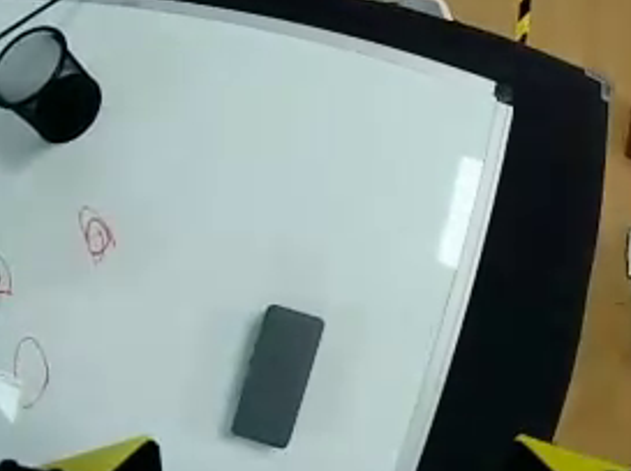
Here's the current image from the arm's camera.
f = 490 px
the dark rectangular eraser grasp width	4.9 cm
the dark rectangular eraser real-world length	10.8 cm
